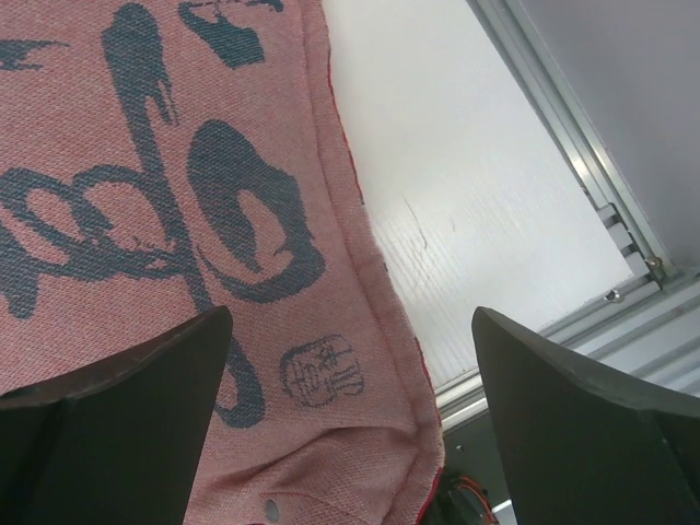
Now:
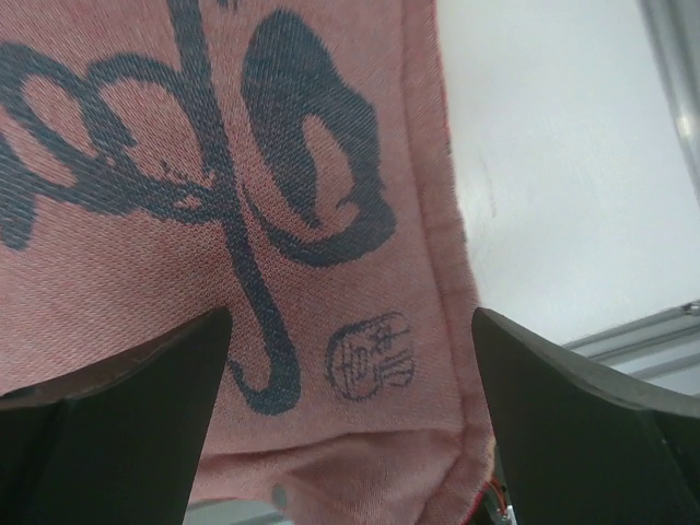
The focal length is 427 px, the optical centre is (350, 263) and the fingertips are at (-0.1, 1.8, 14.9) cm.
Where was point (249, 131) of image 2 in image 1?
[197, 207]
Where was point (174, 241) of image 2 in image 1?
[147, 294]
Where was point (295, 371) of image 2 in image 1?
[257, 386]
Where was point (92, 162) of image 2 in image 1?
[81, 244]
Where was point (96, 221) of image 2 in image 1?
[86, 287]
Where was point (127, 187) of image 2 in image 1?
[109, 259]
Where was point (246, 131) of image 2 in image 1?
[195, 207]
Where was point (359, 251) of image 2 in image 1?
[297, 287]
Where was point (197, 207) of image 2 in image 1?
[163, 267]
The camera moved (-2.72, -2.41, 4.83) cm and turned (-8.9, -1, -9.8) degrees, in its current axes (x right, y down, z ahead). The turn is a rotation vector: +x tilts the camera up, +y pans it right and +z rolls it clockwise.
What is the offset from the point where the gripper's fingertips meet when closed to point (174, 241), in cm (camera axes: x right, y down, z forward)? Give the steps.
Same point in image 1: (147, 294)
Lens distortion: small
Without the rotation = (147, 294) rotated by (8.9, 1, 9.8) degrees = (158, 193)
Parallax in y = 193 - 241 = -48 px
Pixels from centre = 193 - 263 = -70 px
Depth = (focal length * move down - pixels from centre * move ahead) / parallax = (427 * (-2.41) - (-70) * 4.83) / (-48) = (-1029.07 - (-338.1)) / (-48) = -690.97 / (-48) = 14.4 cm
Right of the camera = (x - centre x) * depth / focal length = (174 - 350) * 14.4 / 427 = -5.9 cm
Down from the camera = (y - centre y) * depth / focal length = (241 - 263) * 14.4 / 427 = -0.7 cm
From the fingertips = (right, down, depth) - fingertips = (-5.9, -0.7, 14.4) - (-0.1, 1.8, 14.9) = (-5.8, -2.5, -0.5) cm
Is that point where the fingertips would close? no
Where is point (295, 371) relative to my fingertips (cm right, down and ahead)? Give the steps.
Same point in image 1: (257, 386)
Lens distortion: small
Without the rotation = (257, 386) rotated by (8.9, 1, 9.8) degrees = (254, 300)
Parallax in y = 300 - 371 = -71 px
Pixels from centre = 300 - 263 = 37 px
Depth = (focal length * move down - pixels from centre * move ahead) / parallax = (427 * (-2.41) - 37 * 4.83) / (-71) = (-1029.07 - 178.71) / (-71) = -1207.78 / (-71) = 17.0 cm
Right of the camera = (x - centre x) * depth / focal length = (295 - 350) * 17.0 / 427 = -2.2 cm
Down from the camera = (y - centre y) * depth / focal length = (371 - 263) * 17.0 / 427 = 4.3 cm
From the fingertips = (right, down, depth) - fingertips = (-2.2, 4.3, 17.0) - (-0.1, 1.8, 14.9) = (-2.1, 2.5, 2.1) cm
Is that point where the fingertips would close? no
